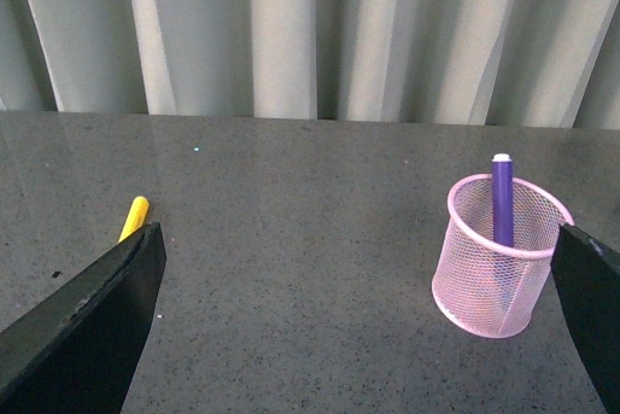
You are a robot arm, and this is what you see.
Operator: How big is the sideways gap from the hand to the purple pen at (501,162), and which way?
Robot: 5.5in to the right
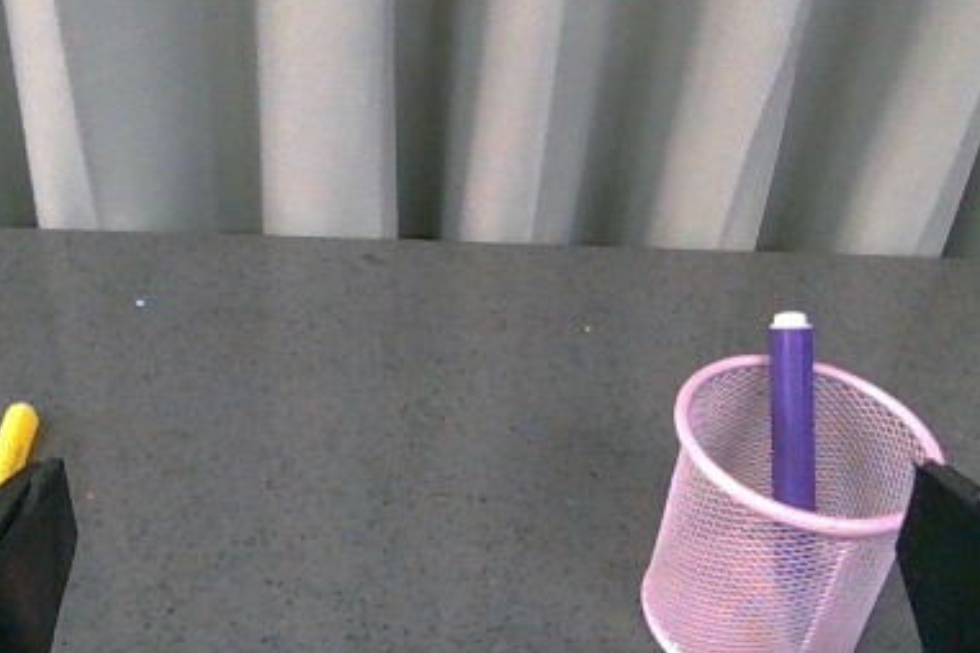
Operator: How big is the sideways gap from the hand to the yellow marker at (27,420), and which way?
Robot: 6.8in to the left
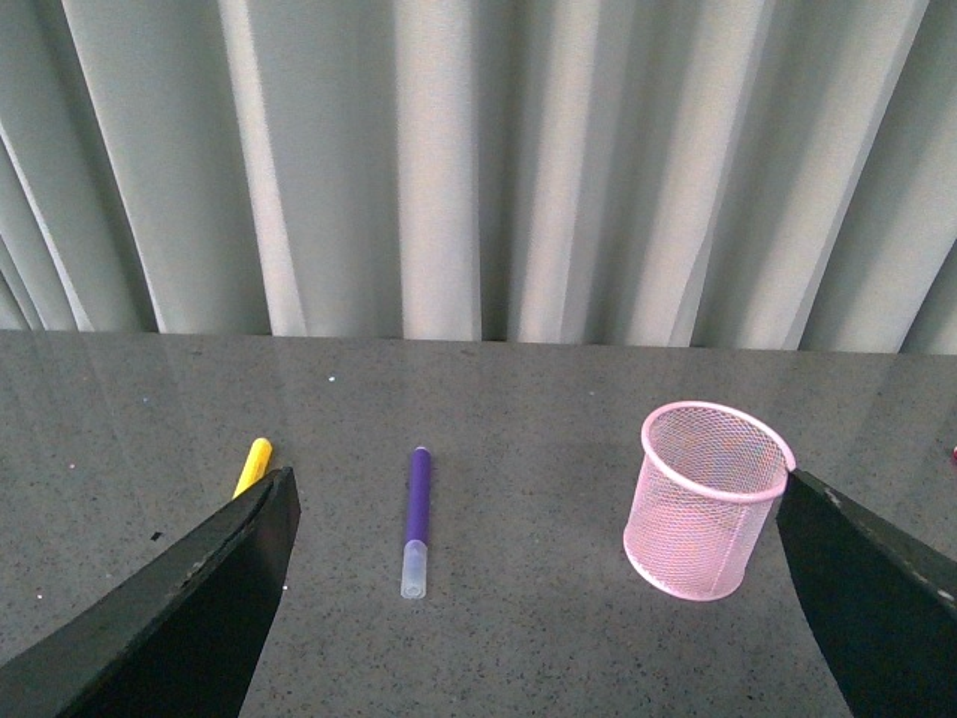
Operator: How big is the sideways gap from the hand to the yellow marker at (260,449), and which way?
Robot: 7.1in to the left
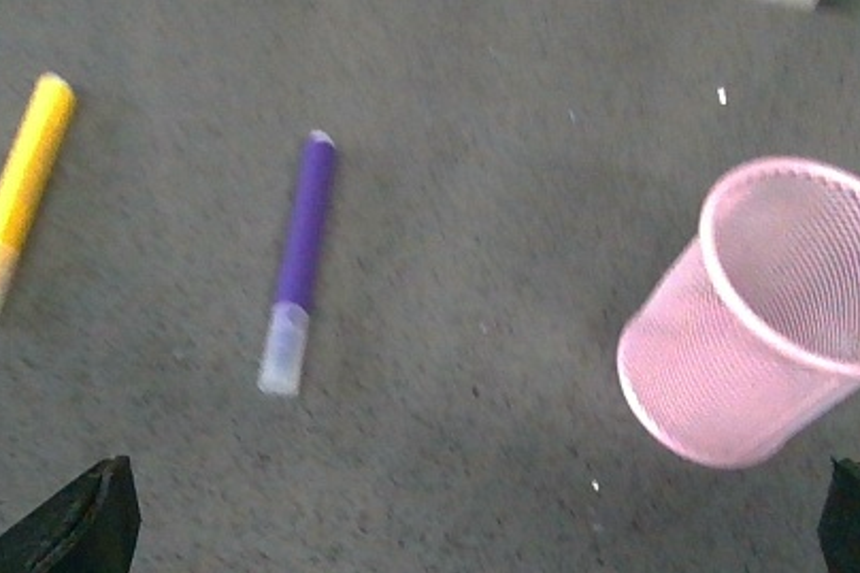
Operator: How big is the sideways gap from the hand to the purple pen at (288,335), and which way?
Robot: 2.0in to the left
